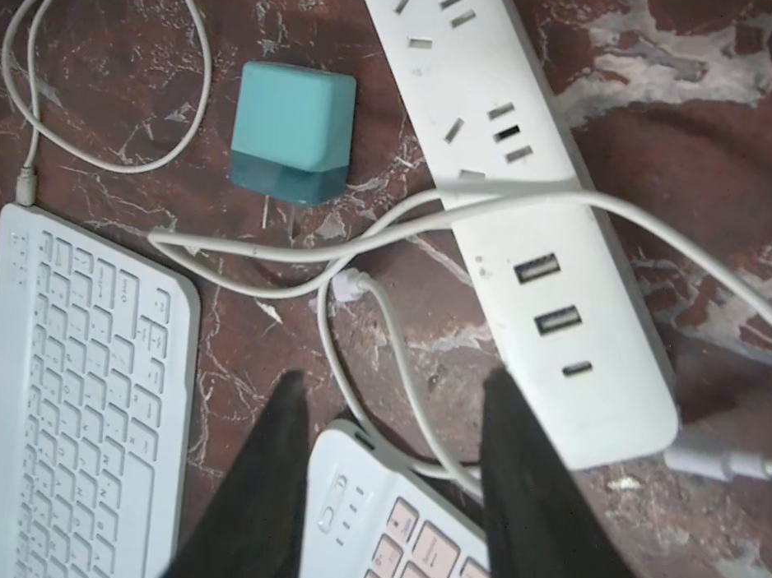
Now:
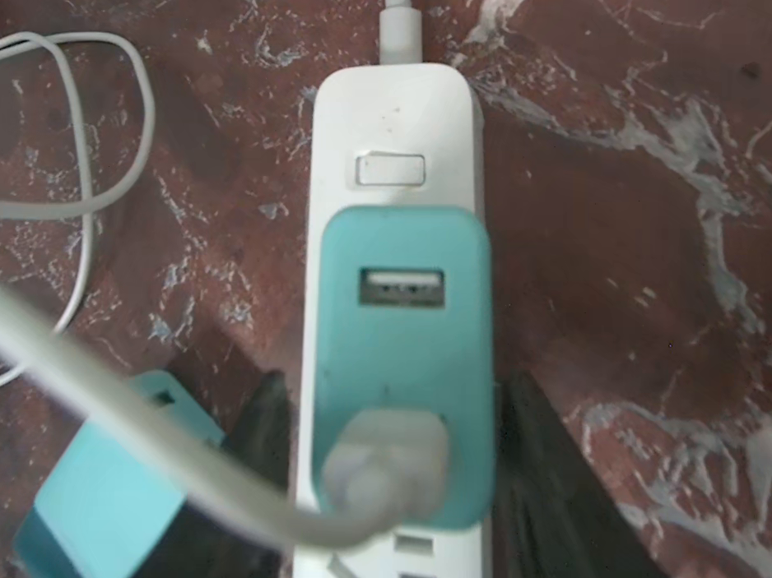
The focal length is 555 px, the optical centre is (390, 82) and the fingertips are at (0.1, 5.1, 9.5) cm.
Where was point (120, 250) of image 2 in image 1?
[221, 17]
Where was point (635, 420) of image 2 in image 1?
out of view
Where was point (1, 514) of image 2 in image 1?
[224, 217]
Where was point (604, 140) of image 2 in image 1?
out of view
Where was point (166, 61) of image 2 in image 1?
out of view
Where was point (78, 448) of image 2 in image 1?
[242, 104]
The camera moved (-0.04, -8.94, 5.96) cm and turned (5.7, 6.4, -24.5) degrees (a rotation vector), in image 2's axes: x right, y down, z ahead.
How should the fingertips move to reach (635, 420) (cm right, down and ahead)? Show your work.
In image 1: out of view, so can't triangulate
Depth by eye ~ 13.0 cm
Right of the camera ~ 5.8 cm
Down from the camera ~ 7.4 cm
Offset = (right, down, depth) - fingertips = (5.8, 7.4, 13.0) - (0.1, 5.1, 9.5) = (5.7, 2.3, 3.5) cm
Between the fingers? no
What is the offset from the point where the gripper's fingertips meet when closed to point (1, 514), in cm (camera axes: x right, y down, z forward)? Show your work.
In image 1: (224, 217)
Lens distortion: small
Without the rotation = (224, 217) rotated by (-5.7, -6.4, 24.5) degrees = (94, 182)
Disparity in y = 182 - 514 = -332 px
Pixels from centre = 182 - 82 = 100 px
Depth = (focal length * move down - pixels from centre * move ahead) / disparity = (555 * (-8.94) - 100 * 5.96) / (-332) = (-4961.7 - 596) / (-332) = -5557.7 / (-332) = 16.7 cm
Right of the camera ~ -11.7 cm
Down from the camera ~ 12.2 cm
Offset = (right, down, depth) - fingertips = (-11.7, 12.2, 16.7) - (0.1, 5.1, 9.5) = (-11.8, 7.1, 7.2) cm
Between the fingers? no
